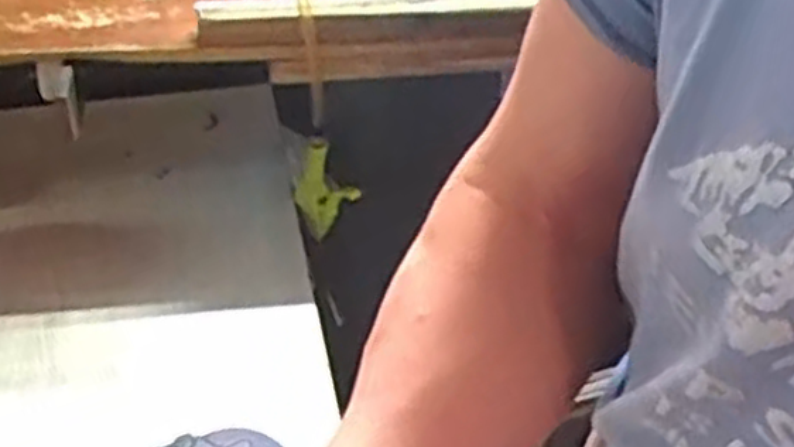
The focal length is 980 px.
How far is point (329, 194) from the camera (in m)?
0.907
